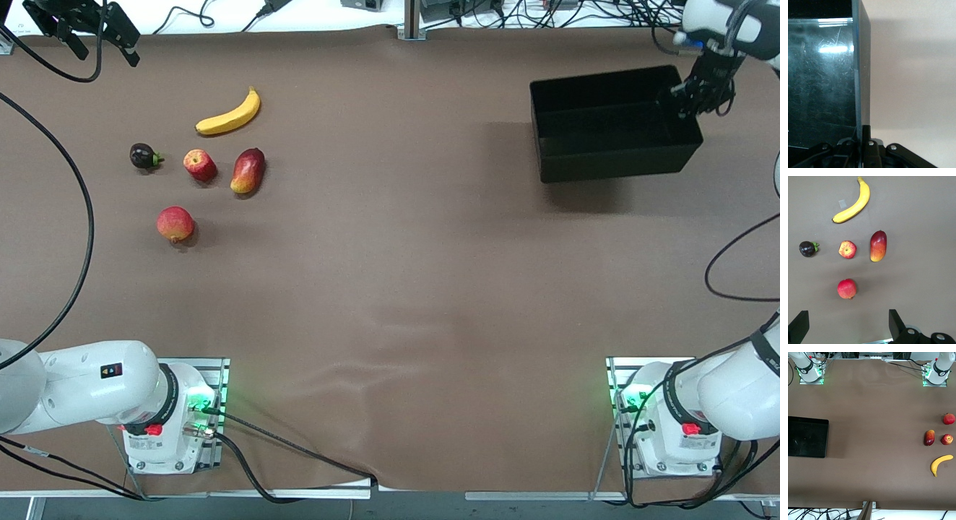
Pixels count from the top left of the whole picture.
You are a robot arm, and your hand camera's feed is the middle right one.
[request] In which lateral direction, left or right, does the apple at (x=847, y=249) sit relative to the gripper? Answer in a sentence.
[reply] The apple at (x=847, y=249) is positioned to the gripper's left.
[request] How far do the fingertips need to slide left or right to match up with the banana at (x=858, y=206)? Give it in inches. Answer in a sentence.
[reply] The side offset from the fingertips to the banana at (x=858, y=206) works out to 0.5 inches right.
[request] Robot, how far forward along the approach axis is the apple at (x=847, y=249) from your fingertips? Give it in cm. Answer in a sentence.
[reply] Depth-wise, along the approach, the apple at (x=847, y=249) lies in front of the fingers by 35.0 centimeters.
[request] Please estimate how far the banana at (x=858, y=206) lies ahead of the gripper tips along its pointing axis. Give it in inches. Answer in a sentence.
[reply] The forward distance from the fingertips along the tool axis to the banana at (x=858, y=206) is 14.1 inches.
